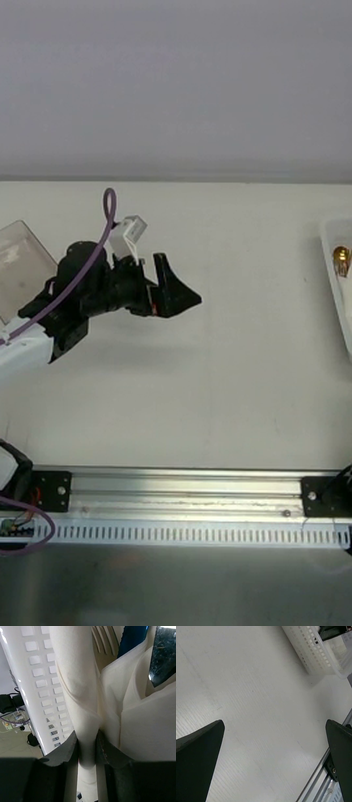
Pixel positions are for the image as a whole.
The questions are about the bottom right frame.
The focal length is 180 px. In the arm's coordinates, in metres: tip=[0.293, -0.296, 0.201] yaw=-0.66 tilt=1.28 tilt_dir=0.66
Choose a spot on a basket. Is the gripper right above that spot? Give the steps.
Basket: at (311, 643)
Going straight down, the gripper lands at: (199, 737)
Gap right in the picture ≈ 0.214 m
Gap up in the picture ≈ 0.232 m
Picture right, in the arm's axes = (cos(yaw), sin(yaw)) = (cos(-0.66), sin(-0.66)) = (0.790, -0.613)
Picture up, in the arm's axes = (-sin(yaw), cos(yaw)) = (0.613, 0.790)
Move = gap right × picture right + gap up × picture up = 0.214 × (0.790, -0.613) + 0.232 × (0.613, 0.790) = (0.311, 0.052) m
New position = tip + move = (0.293, -0.296) + (0.311, 0.052) = (0.604, -0.244) m
Distance to move = √(0.311² + 0.052²) = 0.315 m
Lined up (within 0.02 m)? 0.315 ≥ 0.02, so no
